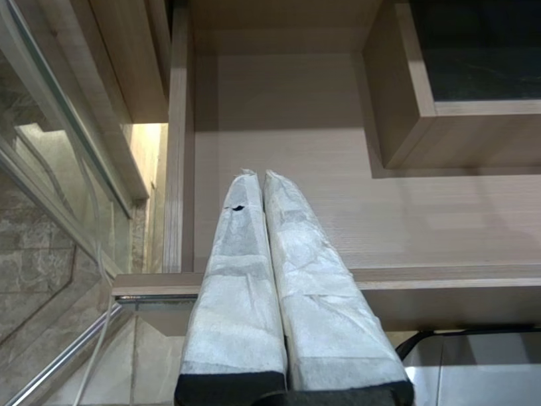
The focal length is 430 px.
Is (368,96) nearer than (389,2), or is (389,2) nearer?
(389,2)

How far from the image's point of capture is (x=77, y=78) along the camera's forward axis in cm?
43.9

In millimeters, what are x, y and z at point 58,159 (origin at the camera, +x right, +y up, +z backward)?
(-221, 45, -416)

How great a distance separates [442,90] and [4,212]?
727mm

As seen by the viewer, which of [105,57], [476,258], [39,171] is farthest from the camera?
[476,258]

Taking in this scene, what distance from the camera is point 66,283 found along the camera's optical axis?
2.119ft

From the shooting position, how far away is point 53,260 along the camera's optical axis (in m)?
0.658

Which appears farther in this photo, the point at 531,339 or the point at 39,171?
the point at 531,339

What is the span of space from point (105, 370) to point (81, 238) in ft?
0.892

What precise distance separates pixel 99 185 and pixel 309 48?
34.8 cm

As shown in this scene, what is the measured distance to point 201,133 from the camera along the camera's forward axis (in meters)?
0.560

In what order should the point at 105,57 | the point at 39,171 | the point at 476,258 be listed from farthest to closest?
the point at 476,258 → the point at 105,57 → the point at 39,171

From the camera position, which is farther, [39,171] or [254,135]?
[254,135]

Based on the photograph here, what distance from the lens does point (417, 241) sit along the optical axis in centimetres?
54.6

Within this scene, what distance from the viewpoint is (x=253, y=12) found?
0.539 meters

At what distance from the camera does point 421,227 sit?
55.4 centimetres

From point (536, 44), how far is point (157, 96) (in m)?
0.578

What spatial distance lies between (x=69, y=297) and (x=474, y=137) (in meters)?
0.608

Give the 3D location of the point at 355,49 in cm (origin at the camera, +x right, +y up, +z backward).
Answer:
(11.6, 21.5, -61.5)

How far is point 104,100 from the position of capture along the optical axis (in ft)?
1.578

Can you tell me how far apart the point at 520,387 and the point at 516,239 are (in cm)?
17.2

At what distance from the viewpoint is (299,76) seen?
0.614 metres

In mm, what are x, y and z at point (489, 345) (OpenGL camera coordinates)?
(248, -163, -512)
